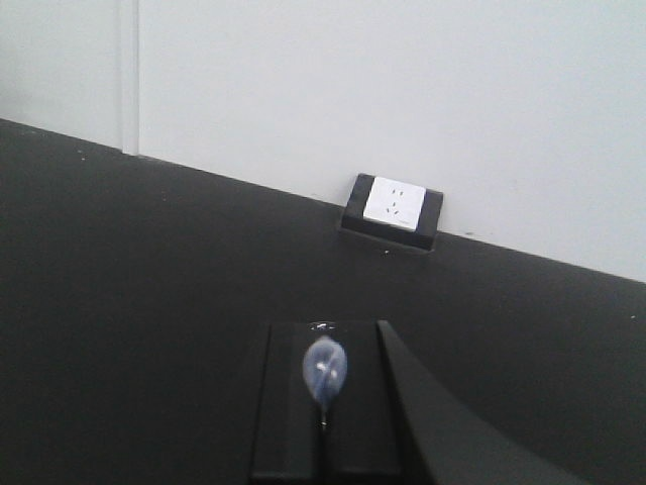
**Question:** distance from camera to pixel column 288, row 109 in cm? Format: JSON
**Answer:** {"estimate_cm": 83.4}

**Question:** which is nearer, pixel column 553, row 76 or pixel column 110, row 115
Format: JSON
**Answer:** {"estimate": "pixel column 553, row 76"}

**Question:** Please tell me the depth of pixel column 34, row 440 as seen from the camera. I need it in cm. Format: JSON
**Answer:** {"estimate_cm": 37.9}

